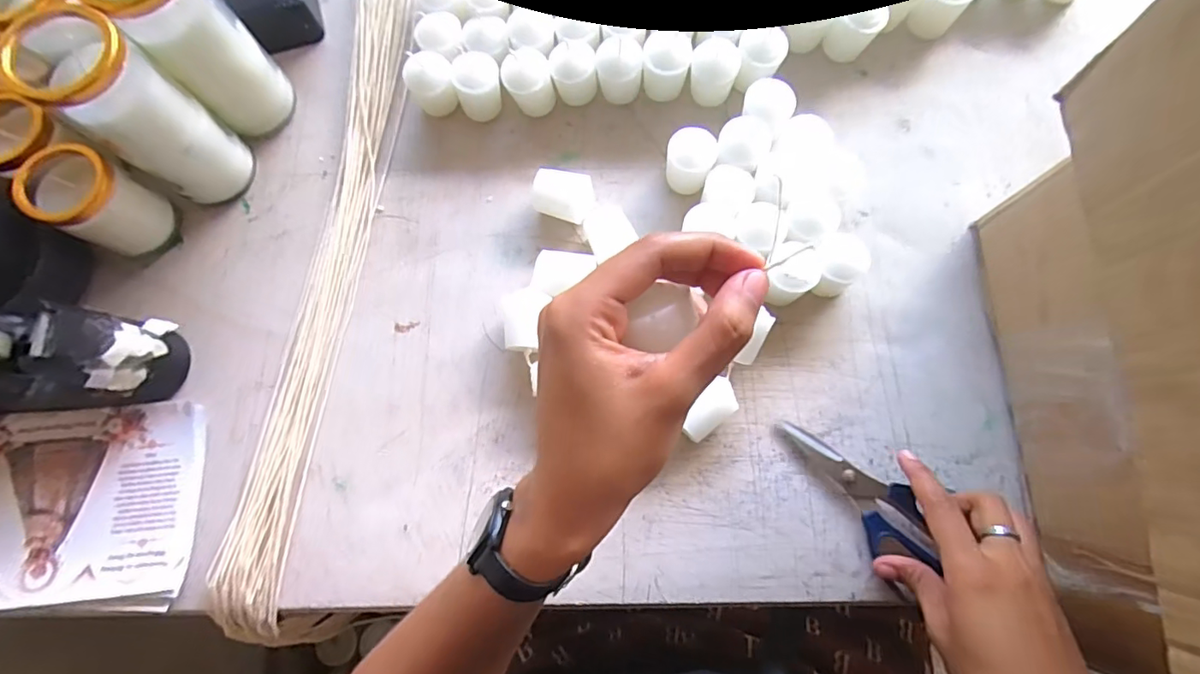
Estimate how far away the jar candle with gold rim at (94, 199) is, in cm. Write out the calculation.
Endpoints: (16, 169), (180, 236)
Real size ~ 13.6 cm
Size in pixels = sqrt((180 - 16)**2 + (236 - 169)**2) = 177 px
Focal length ~ 540 px
Depth = focal length * real size / size in pixels = 540 * 13.6 / 177 = 41.5 cm
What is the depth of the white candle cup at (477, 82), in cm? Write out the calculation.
Endpoints: (477, 51), (477, 121)
Real size ~ 6.0 cm
Size in pixels = 121 - 51 = 70 px
Depth = focal length * real size / size in pixels = 540 * 6.0 / 70 = 46.3 cm
